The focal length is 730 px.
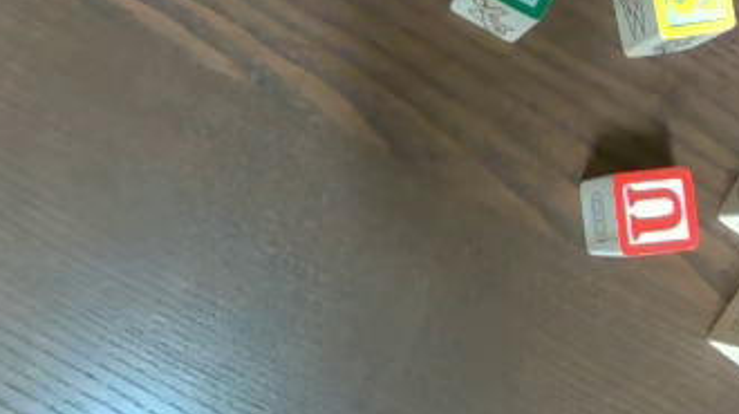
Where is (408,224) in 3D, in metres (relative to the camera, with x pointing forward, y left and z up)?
(0.290, -0.015, -0.007)

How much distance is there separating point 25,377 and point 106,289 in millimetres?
45

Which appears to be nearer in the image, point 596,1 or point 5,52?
point 5,52

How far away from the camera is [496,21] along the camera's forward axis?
0.284m

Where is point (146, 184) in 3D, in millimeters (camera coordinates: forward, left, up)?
(279, 87, 9)

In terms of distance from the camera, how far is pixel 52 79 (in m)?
0.277

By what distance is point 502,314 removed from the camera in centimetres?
29.2

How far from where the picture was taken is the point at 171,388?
277 millimetres

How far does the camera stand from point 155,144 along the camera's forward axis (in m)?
0.280

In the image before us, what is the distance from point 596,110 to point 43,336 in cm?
23.6

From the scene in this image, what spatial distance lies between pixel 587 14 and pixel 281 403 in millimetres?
199

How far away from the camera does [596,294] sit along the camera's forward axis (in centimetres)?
29.7

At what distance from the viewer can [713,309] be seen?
302mm

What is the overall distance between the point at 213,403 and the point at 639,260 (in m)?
0.179

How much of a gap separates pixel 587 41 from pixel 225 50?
147mm

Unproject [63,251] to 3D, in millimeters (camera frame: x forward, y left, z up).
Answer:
(274, 118, -17)

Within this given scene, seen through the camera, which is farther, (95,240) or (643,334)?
(643,334)

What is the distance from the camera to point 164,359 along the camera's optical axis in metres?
0.277

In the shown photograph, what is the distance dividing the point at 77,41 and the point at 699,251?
26.3 cm

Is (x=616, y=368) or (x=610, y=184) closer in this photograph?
(x=610, y=184)

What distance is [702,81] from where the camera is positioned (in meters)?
0.306
